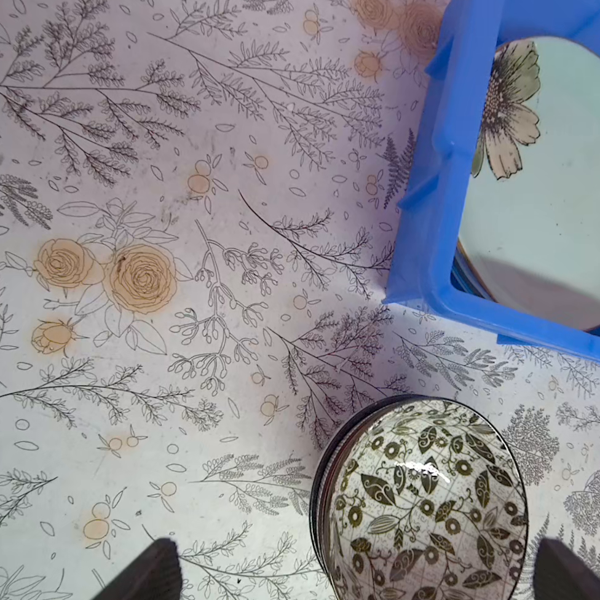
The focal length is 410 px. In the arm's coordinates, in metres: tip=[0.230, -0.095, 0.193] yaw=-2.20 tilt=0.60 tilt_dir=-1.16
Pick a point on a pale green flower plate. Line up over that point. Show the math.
Pale green flower plate: at (565, 194)
Spot straight below the gripper: (259, 423)
Error right in the image ≈ 0.223 m
Error up in the image ≈ 0.156 m
Image right, in the arm's axes = (cos(yaw), sin(yaw)) = (cos(-2.20), sin(-2.20)) = (-0.589, -0.808)
Image up, in the arm's axes = (-sin(yaw), cos(yaw)) = (0.808, -0.589)
Move = error right × image right + error up × image up = 0.223 × (-0.589, -0.808) + 0.156 × (0.808, -0.589) = (-0.005, -0.272) m
Goal = tip + move = (0.230, -0.095) + (-0.005, -0.272) = (0.225, -0.367) m
Distance to move = √((-0.005)² + (-0.272)²) = 0.272 m
Already lined up (within 0.02 m)? 0.272 ≥ 0.02, so no
